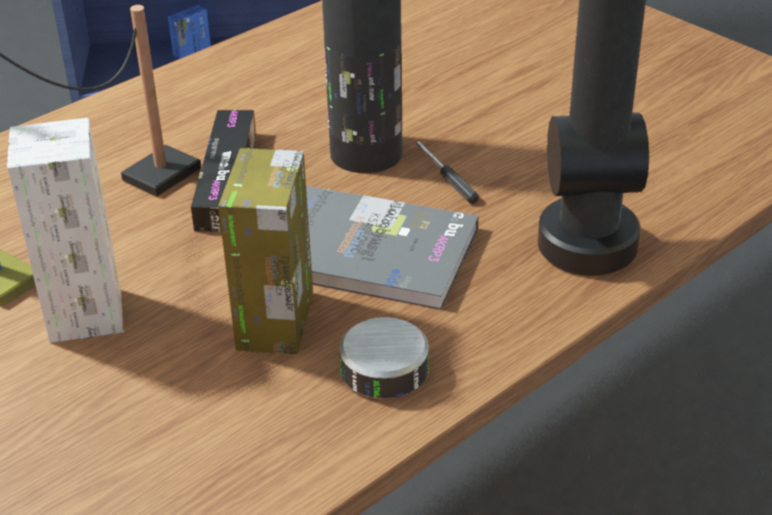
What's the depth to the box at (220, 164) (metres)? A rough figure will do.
1.4 meters.
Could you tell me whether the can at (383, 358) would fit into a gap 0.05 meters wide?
No.
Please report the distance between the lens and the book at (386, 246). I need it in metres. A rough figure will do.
1.3 meters.
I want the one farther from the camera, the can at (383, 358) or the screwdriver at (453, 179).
The screwdriver.
